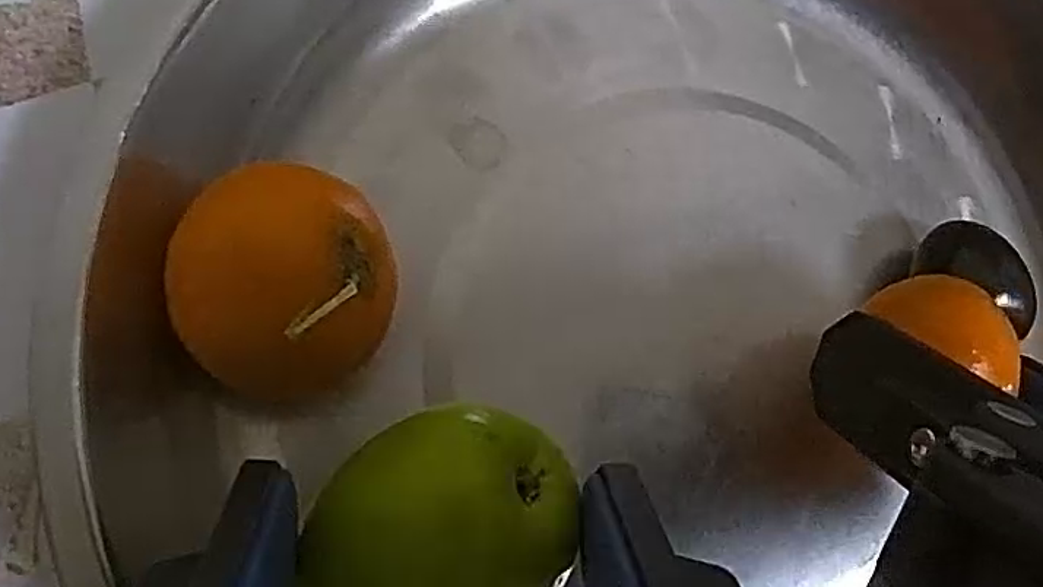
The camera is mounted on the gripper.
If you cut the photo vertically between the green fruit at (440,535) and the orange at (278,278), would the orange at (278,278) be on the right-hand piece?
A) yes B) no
B
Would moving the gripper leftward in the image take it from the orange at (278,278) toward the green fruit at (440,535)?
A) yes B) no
B
